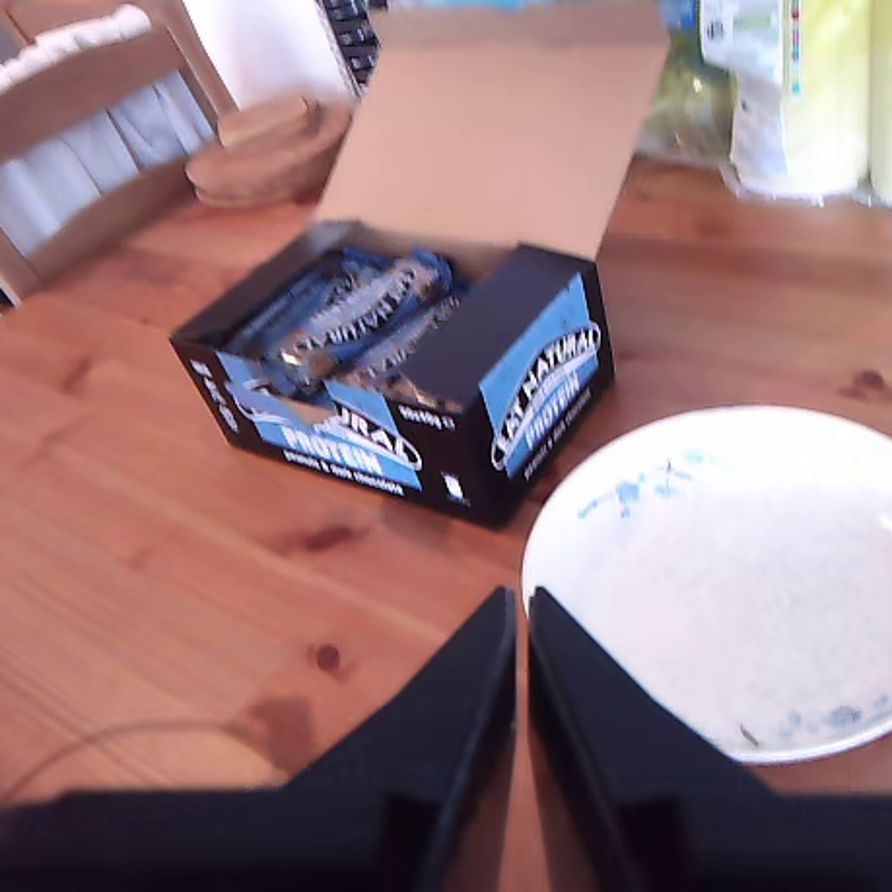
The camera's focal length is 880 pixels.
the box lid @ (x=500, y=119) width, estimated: 15.3 cm
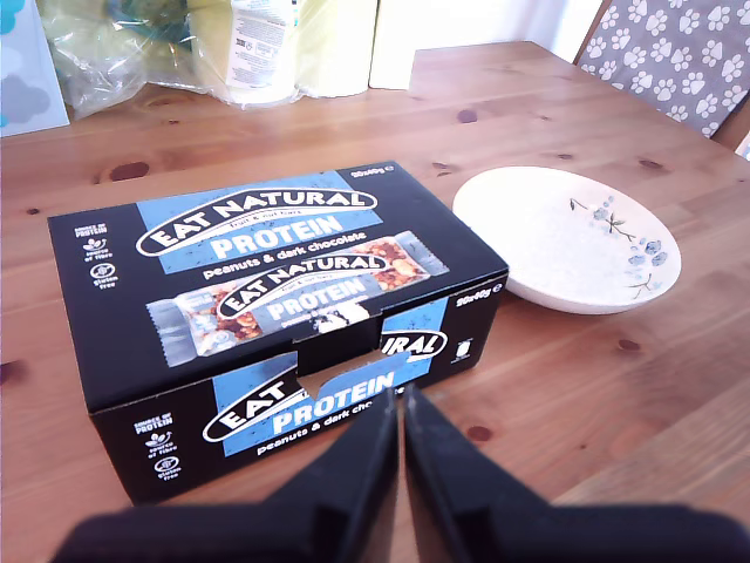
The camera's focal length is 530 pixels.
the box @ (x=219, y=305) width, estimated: 22.6 cm
